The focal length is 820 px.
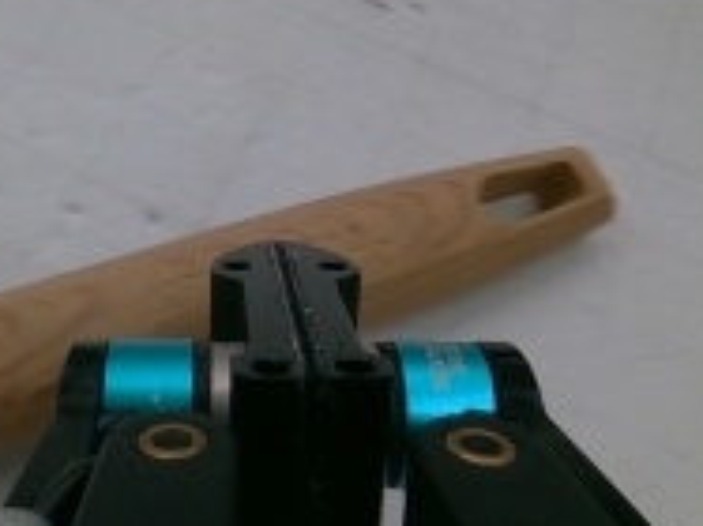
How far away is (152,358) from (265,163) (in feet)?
0.249

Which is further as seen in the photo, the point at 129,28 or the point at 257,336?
the point at 129,28

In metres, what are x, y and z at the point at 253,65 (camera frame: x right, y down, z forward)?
(-0.020, -0.039, 0.162)

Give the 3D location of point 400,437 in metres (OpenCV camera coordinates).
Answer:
(0.004, 0.017, 0.079)

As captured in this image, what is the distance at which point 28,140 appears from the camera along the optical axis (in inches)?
5.49

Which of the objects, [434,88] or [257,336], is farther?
[434,88]

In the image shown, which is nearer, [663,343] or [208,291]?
[208,291]

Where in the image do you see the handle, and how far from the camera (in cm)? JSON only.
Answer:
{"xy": [453, 227], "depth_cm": 13.9}

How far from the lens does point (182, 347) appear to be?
0.081 m

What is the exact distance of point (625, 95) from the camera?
18.1 centimetres

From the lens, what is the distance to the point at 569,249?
6.15 inches

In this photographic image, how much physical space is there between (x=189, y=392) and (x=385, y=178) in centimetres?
8.4

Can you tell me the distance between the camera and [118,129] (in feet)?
0.478

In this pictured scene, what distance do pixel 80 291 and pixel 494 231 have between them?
0.072 meters

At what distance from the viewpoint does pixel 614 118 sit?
0.176 meters

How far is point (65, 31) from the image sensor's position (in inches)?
6.08

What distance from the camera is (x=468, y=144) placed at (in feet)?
0.537
